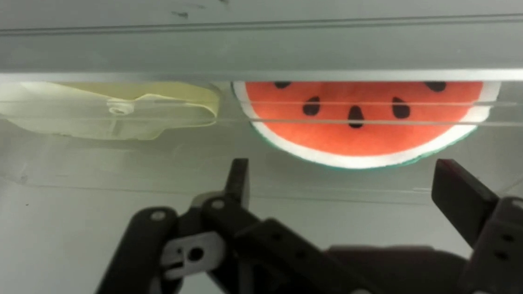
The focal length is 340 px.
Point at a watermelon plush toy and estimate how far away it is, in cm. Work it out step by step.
Pixel: (360, 140)
Edges: (253, 125), (476, 124)
Apparent span = √((476 - 253)² + (125 - 124)²) = 223 px
Physical span ≈ 11.0 cm
Depth = focal length · physical span / apparent span = 340 · 11.0 / 223 = 16.8 cm
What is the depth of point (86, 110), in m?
0.235
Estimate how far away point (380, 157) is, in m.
0.172
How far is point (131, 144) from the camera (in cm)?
27.9
